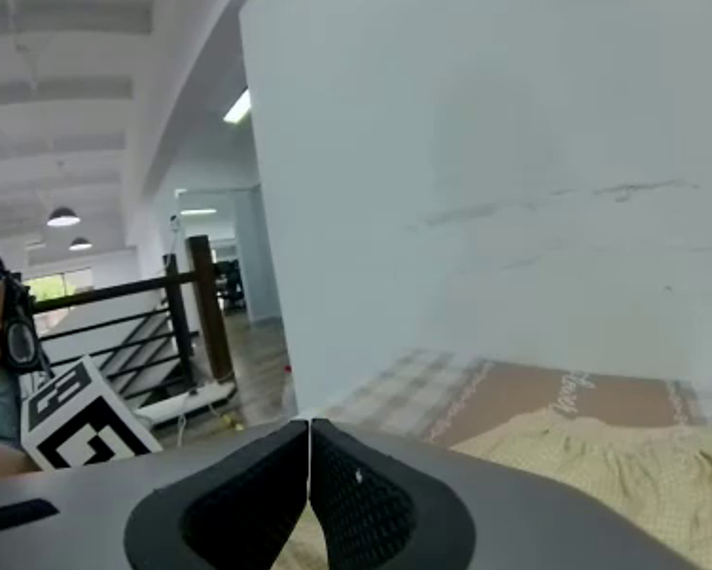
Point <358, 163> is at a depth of 0.679 metres.
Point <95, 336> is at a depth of 1.718 metres.
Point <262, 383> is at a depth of 2.476 metres.
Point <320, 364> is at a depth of 0.943 metres.
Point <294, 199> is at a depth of 0.878 metres.
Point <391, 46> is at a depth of 0.539 metres.
